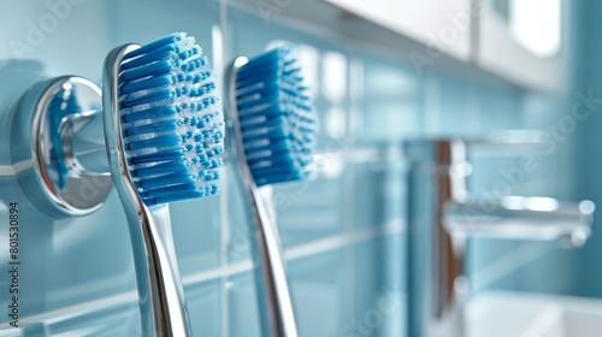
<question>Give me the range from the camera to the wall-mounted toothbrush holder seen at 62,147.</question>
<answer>~19.1 centimeters</answer>
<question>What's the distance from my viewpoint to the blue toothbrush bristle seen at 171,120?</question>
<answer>~18.4 centimeters</answer>
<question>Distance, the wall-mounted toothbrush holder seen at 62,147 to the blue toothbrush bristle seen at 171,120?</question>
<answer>~2.2 centimeters</answer>
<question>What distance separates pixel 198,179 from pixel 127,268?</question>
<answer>~3.4 centimeters</answer>
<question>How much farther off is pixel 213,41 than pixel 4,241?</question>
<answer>~5.5 centimeters</answer>
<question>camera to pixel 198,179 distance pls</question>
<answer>~18.9 centimeters</answer>
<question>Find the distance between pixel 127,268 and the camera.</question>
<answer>~21.2 centimeters</answer>
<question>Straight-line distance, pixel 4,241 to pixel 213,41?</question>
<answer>~7.5 centimeters</answer>
